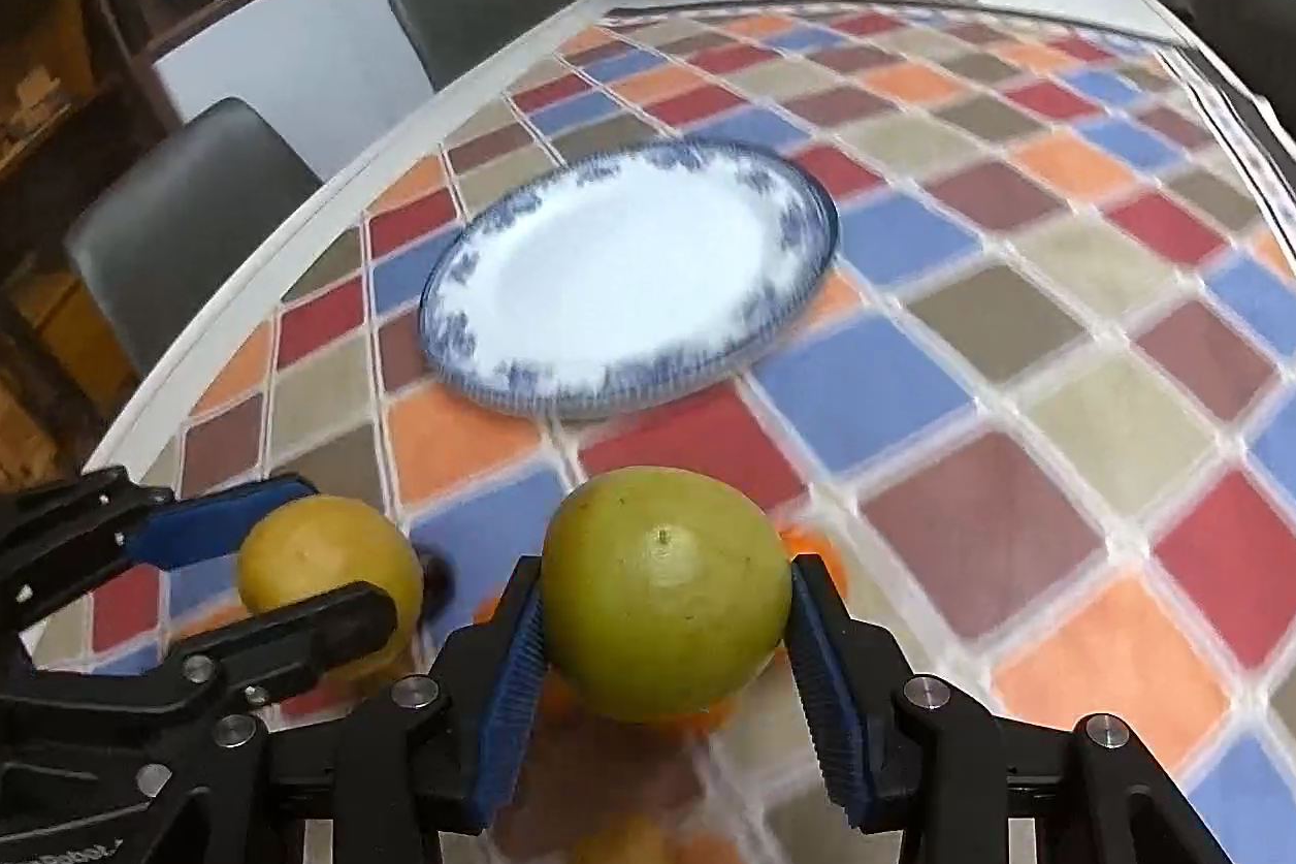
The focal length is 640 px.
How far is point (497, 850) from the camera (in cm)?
15.3
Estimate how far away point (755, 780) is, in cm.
15.7
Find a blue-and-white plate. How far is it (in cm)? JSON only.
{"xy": [627, 279], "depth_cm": 31.3}
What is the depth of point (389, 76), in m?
1.087
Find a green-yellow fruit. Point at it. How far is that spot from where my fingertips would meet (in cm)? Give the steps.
Where the fingertips would meet: pixel (673, 576), depth ≈ 12.9 cm
Green-yellow fruit: pixel (661, 572), depth ≈ 9.9 cm
Forward = object depth - fingertip depth = 9.9 - 12.9 = -3.0 cm
Right of the fingertips ≈ -0.2 cm
Down from the fingertips ≈ -0.9 cm
Distance = √(forward² + right² + down²) = √((-3.0)² + (-0.2)² + (-0.9)²) = 3.1 cm
